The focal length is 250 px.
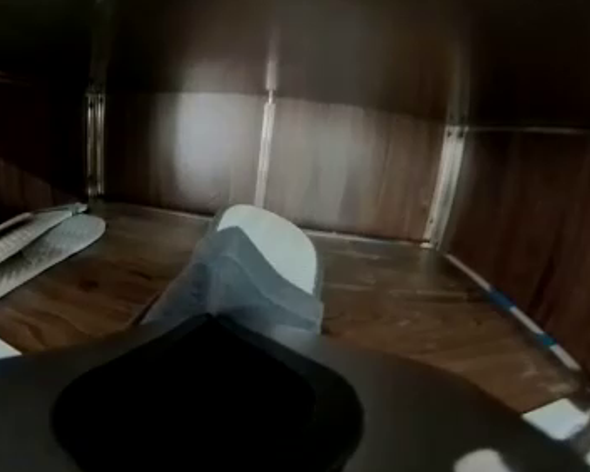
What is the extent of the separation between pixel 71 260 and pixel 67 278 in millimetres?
39

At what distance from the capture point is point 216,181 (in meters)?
0.440

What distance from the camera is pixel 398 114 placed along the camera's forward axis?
0.435 meters

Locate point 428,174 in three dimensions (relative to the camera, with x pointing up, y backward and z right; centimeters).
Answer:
(10.9, -48.4, 26.5)

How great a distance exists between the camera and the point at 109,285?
0.678ft

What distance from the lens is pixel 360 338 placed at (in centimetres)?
23.0

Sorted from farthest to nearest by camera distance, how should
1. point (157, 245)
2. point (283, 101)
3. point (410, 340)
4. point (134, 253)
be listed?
point (283, 101) > point (157, 245) > point (134, 253) > point (410, 340)

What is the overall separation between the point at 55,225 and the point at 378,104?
1.748ft

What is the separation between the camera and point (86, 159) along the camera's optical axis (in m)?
0.378

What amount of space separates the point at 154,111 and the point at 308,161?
0.998ft

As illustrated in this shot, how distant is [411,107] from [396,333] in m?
0.352

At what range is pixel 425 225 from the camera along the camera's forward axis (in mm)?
517

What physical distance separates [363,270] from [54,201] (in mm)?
538

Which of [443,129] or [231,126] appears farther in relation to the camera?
[443,129]

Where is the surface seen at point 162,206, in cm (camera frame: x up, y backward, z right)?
(5.3, -44.8, -25.8)

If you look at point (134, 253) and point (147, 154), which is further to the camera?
point (147, 154)

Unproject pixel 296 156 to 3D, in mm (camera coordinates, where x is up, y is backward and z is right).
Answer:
(139, -439, 7)

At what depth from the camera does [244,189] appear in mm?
451

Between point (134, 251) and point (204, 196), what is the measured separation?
0.201m

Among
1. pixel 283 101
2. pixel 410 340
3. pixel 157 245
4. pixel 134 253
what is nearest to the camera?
pixel 410 340

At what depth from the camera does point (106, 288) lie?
0.658 ft

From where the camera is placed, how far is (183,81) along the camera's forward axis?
32.0 centimetres

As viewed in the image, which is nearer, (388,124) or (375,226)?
(388,124)
